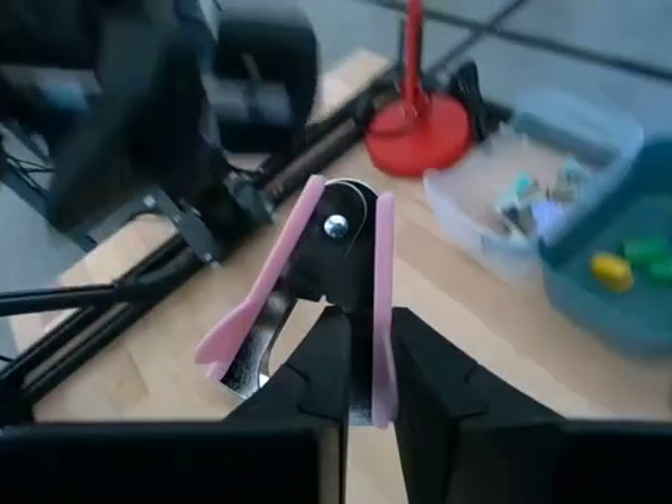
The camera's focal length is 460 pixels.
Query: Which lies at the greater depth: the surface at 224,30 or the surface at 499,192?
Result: The surface at 499,192
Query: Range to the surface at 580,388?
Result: 41 centimetres
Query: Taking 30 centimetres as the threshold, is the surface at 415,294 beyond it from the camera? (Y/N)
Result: Y
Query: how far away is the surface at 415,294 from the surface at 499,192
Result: 17 centimetres
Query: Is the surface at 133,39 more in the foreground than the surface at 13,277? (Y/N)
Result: Y
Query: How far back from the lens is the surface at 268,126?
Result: 21 centimetres
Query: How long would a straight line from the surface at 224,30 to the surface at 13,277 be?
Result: 231 centimetres
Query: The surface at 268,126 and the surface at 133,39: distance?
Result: 7 centimetres
